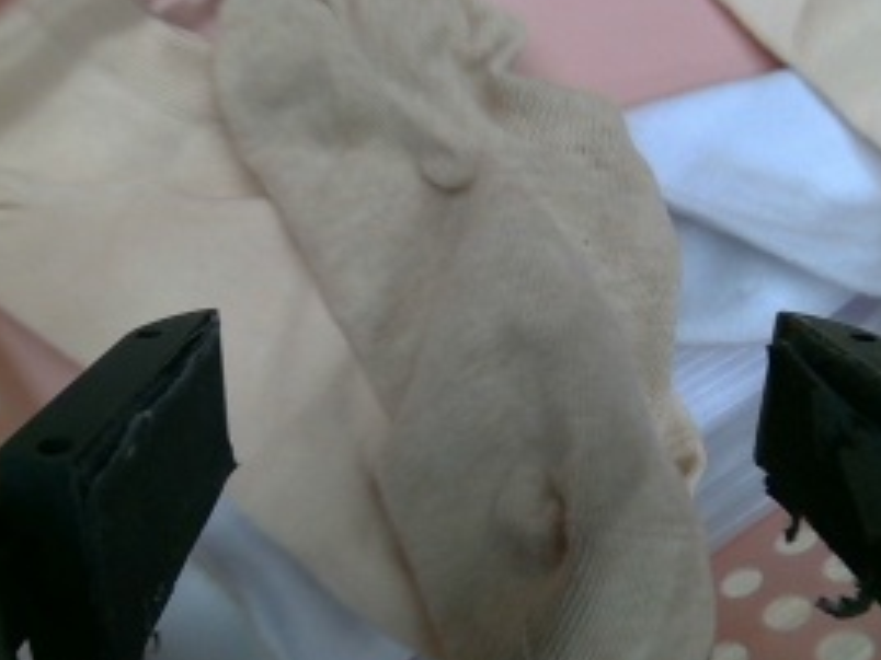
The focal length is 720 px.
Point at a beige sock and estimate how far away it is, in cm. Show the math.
Location: (455, 175)
Opposite edges: (371, 377), (673, 255)
Size in the image = √((673 − 371)² + (377 − 255)²) = 326 px
Physical size ≈ 6.5 cm
Depth = focal length × physical size / size in the image = 720 × 6.5 / 326 = 14.4 cm
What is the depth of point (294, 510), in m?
0.14
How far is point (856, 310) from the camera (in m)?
0.14
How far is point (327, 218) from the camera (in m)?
0.15
